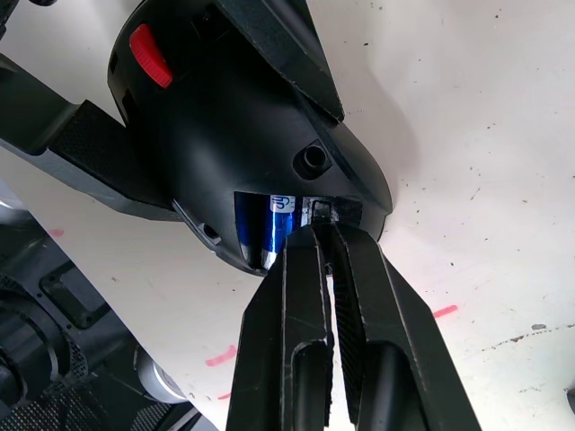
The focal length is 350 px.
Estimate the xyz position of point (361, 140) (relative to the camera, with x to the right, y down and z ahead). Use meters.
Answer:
(0.025, -0.024, 0.114)

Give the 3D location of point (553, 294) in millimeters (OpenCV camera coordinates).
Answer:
(92, 28, 118)

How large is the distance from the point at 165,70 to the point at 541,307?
0.472 feet

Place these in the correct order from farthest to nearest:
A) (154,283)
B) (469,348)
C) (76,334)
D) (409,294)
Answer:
(76,334), (154,283), (469,348), (409,294)

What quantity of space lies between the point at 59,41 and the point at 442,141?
14.0 centimetres

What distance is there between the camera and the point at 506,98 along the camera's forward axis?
100 millimetres

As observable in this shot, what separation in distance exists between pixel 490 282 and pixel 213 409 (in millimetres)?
156

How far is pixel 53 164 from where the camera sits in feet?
0.304

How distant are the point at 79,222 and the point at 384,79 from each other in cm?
14.5

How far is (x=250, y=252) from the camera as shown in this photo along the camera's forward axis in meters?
0.113

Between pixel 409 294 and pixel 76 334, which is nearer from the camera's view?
pixel 409 294

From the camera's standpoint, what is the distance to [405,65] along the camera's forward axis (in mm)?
103

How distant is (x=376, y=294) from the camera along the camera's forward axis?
67 mm

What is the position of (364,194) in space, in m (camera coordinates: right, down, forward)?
(0.022, -0.005, 0.098)

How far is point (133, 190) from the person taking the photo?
0.104m

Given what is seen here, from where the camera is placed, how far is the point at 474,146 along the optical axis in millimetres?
107

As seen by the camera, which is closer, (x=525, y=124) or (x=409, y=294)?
(x=409, y=294)

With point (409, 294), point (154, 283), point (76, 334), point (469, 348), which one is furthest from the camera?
point (76, 334)

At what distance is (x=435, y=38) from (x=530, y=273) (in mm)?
83

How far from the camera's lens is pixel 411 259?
0.413 ft

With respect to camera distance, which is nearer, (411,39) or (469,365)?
(411,39)

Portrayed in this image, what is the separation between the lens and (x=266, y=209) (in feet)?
0.367

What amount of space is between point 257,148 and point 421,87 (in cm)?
5.4
